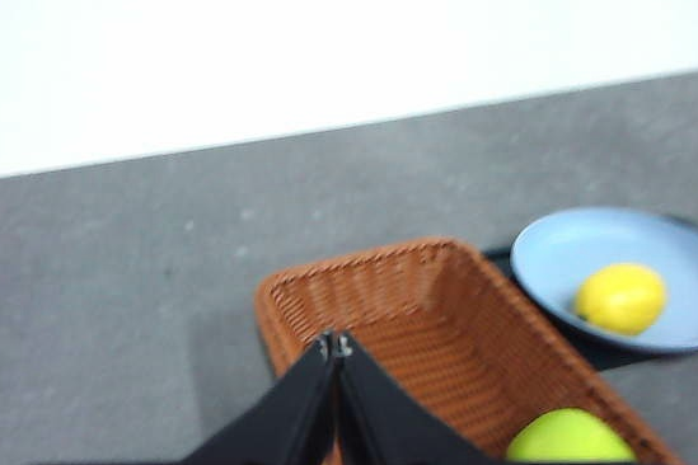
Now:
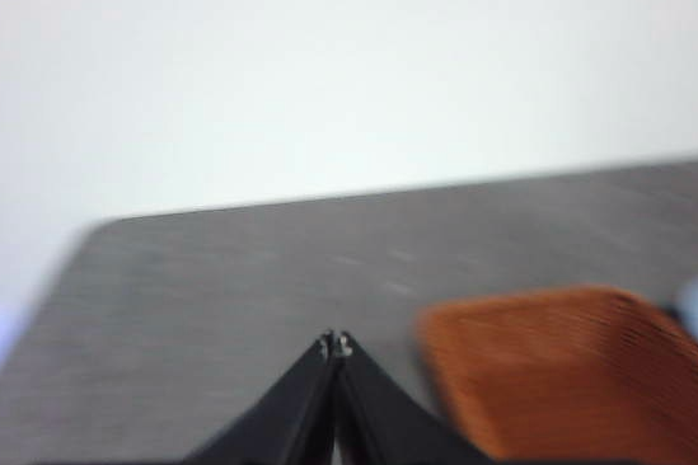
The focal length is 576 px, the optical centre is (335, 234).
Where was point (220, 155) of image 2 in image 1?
[31, 111]
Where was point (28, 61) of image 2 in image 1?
out of view
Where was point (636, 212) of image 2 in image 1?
[472, 155]
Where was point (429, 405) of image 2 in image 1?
[271, 377]
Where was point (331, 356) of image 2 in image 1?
on the gripper
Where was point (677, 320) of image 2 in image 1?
[505, 268]
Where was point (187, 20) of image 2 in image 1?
out of view
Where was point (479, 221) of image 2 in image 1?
[326, 172]
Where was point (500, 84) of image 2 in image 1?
[340, 26]
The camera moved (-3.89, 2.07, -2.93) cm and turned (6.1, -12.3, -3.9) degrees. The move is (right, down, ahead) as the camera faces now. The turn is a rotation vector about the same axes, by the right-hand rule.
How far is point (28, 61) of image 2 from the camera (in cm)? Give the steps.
Same point in image 1: out of view, so can't triangulate
Depth by eye ≈ 71.1 cm
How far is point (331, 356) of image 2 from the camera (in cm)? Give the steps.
Same point in image 1: it moves with the camera, so can't triangulate
Depth by eye ≈ 11.5 cm
